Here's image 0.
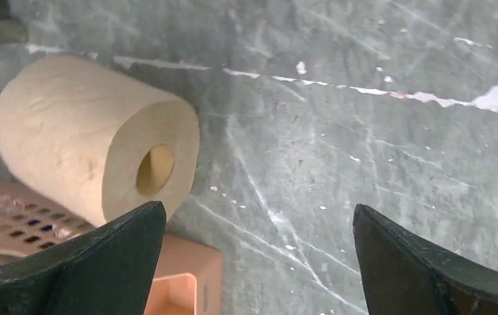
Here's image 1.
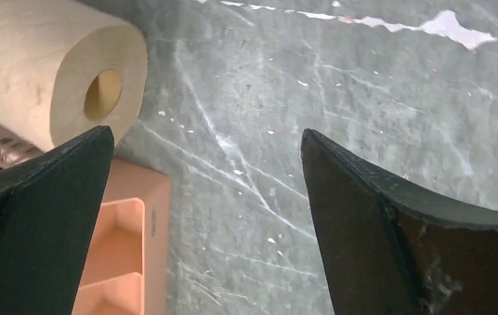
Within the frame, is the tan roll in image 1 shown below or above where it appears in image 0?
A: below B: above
B
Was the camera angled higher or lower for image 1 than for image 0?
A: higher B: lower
B
